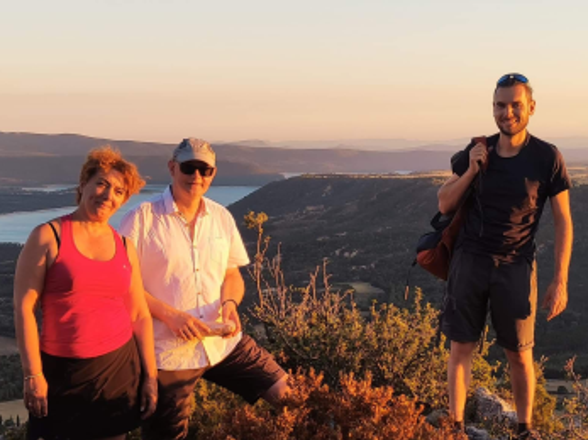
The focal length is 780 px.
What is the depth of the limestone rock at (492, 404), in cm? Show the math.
Endpoints: (475, 412), (515, 412)
Physical size ≈ 26.0 cm
Apparent size = 515 - 475 = 40 px
Distance = focal length × physical size / apparent size = 780 × 26.0 / 40 = 507.0 cm
